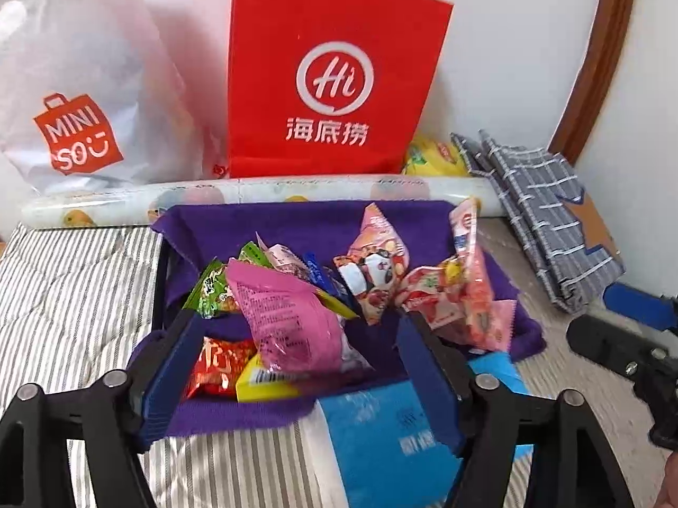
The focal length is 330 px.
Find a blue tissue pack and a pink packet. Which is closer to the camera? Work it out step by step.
Blue tissue pack: pixel (380, 446), depth ≈ 14.9 cm
Pink packet: pixel (289, 320), depth ≈ 20.6 cm
Comparison: 14.9 < 20.6
Answer: blue tissue pack
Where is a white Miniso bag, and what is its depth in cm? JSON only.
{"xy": [66, 82], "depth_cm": 22.2}
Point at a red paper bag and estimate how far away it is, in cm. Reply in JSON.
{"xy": [327, 75], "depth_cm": 31.8}
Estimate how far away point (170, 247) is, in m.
0.283
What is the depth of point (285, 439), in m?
0.197
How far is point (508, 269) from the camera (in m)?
0.362
